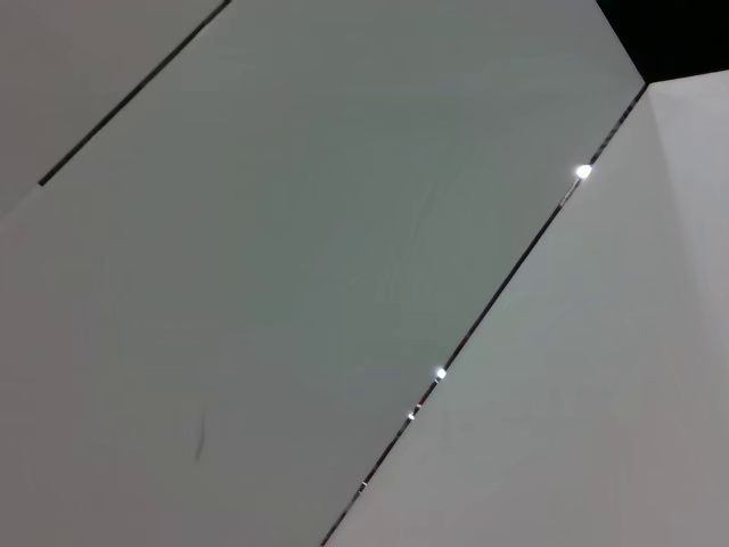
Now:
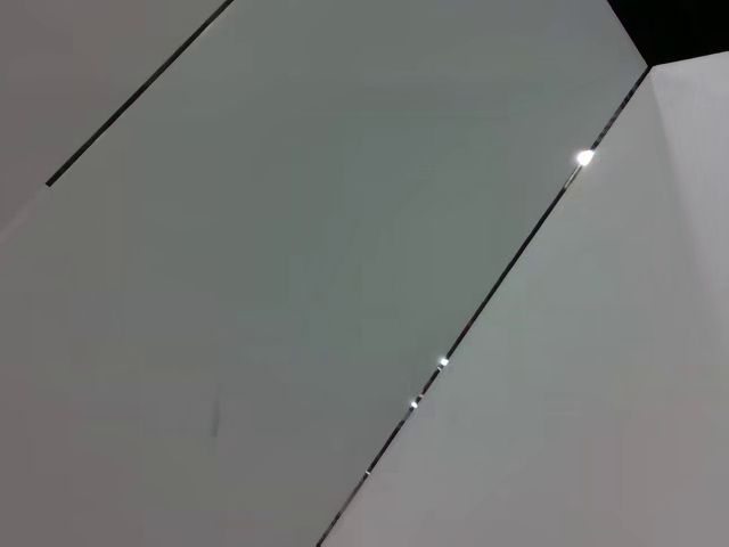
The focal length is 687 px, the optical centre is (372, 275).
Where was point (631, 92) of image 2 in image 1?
[630, 108]
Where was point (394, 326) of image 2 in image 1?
[391, 336]
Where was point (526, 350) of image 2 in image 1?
[525, 362]
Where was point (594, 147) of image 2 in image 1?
[592, 161]
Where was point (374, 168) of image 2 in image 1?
[373, 176]
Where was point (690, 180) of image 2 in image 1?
[690, 194]
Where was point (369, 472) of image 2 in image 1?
[366, 483]
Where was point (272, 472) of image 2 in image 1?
[266, 483]
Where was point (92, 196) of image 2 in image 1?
[89, 200]
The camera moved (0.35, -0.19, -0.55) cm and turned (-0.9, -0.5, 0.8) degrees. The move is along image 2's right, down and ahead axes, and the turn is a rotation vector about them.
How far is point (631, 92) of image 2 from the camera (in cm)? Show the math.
In image 1: (630, 108)
Lens distortion: small
Corrected for the turn = (630, 108) rotated by (0.9, 0.5, -0.8) degrees = (635, 92)
Parallax in x = 635 − 631 = 4 px, too small to triangulate
Depth ≈ 83.1 cm
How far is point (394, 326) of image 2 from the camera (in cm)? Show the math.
In image 1: (391, 336)
Lens distortion: small
Corrected for the turn = (391, 336) rotated by (0.9, 0.5, -0.8) degrees = (398, 325)
Parallax in x = 398 − 394 = 4 px, too small to triangulate
Depth ≈ 71.7 cm
